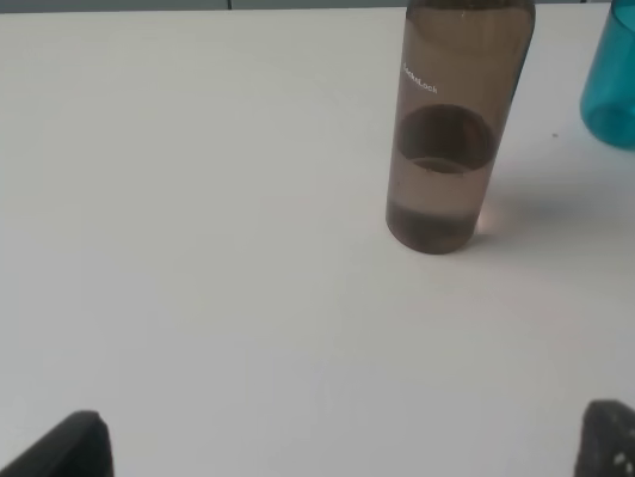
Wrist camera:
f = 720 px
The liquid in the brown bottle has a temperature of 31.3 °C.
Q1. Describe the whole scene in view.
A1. A translucent brown bottle holding some clear liquid stands on a plain white surface. Part of a translucent teal container is visible at the upper right edge. Dark gripper fingers show in the two bottom corners.

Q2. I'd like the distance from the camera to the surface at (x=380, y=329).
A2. 43.4 centimetres

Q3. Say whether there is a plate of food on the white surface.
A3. No, there isn't.

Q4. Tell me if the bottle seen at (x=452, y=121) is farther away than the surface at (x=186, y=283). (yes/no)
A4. No

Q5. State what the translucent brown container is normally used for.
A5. It is normally used for holding and carrying water or other drinks.

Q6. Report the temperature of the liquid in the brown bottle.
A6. 31.3 °C

